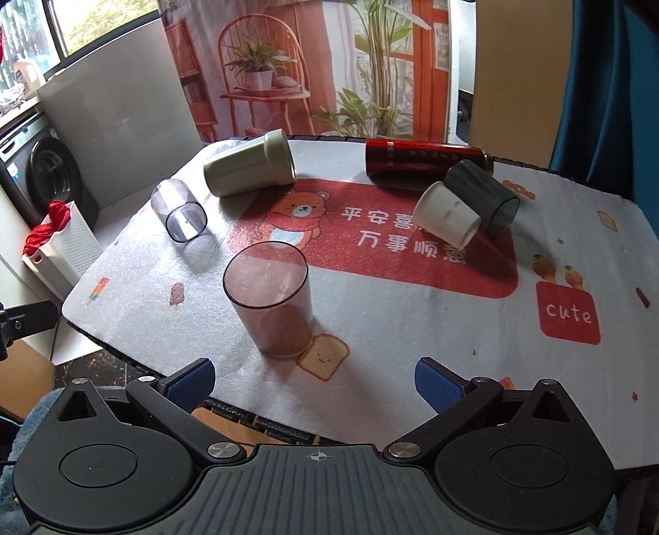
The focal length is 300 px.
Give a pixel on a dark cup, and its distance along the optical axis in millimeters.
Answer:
[483, 195], 318 millimeters

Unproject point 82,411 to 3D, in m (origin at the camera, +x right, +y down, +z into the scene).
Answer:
(-0.070, 0.037, 0.068)

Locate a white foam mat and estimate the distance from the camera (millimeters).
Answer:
(412, 313), 303 millimeters

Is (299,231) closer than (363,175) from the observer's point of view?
Yes

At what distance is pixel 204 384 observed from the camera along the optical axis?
11.9cm

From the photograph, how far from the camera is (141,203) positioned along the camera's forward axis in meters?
1.56

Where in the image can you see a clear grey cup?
[177,210]

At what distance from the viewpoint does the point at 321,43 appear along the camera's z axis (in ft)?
2.50

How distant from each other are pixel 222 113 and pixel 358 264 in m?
1.26

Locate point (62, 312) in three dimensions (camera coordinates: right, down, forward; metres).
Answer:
(-0.408, 0.039, 0.375)

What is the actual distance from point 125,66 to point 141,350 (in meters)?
1.70

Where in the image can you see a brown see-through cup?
(269, 298)

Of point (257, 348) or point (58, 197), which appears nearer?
point (257, 348)

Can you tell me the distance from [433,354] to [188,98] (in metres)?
1.56

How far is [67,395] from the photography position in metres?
0.07

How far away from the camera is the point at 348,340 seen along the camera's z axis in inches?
11.65

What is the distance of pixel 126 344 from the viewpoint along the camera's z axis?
0.32 m

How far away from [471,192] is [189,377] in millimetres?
356

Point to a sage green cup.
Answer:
(249, 166)

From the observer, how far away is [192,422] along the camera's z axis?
0.07 metres

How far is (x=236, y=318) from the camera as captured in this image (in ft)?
1.08

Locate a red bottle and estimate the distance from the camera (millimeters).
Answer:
(424, 159), 399 millimeters

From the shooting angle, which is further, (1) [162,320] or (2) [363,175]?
(2) [363,175]
